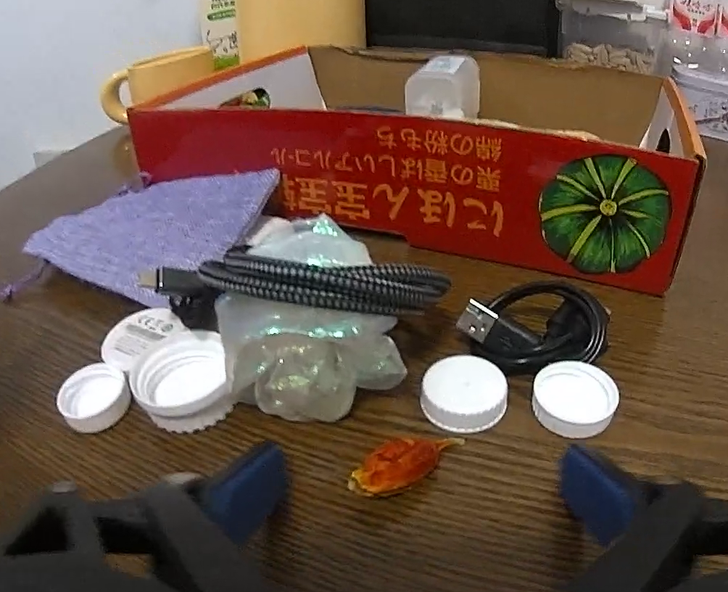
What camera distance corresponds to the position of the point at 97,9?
2.900ft

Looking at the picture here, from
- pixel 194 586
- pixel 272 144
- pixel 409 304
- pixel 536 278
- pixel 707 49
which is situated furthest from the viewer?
pixel 707 49

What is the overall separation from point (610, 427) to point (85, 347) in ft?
0.728

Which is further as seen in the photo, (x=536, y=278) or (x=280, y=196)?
(x=280, y=196)

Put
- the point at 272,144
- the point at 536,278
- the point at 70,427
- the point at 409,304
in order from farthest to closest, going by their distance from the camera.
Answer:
the point at 272,144
the point at 536,278
the point at 70,427
the point at 409,304

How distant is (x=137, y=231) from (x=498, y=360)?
198mm

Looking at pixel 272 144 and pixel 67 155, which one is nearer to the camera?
pixel 272 144

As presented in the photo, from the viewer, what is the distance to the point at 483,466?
15.8 centimetres

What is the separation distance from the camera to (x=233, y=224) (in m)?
0.263

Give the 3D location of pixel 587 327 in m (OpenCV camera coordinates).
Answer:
(0.081, 0.011, 0.185)

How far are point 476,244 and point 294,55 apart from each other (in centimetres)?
30.4

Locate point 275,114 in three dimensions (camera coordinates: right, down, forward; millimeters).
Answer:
(-46, -92, 261)

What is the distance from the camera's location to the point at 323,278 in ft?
0.515

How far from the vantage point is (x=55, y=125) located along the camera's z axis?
1.109 meters

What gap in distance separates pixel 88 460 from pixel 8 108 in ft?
4.717

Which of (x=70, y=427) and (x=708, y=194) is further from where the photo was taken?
(x=708, y=194)

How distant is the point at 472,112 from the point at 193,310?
288 mm

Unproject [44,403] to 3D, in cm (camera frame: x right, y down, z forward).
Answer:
(-13.7, 4.3, 19.7)

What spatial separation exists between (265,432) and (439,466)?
0.060 m

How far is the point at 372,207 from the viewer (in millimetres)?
271

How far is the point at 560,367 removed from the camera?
0.177m

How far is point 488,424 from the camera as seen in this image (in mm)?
170

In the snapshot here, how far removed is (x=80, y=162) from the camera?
1.568 feet
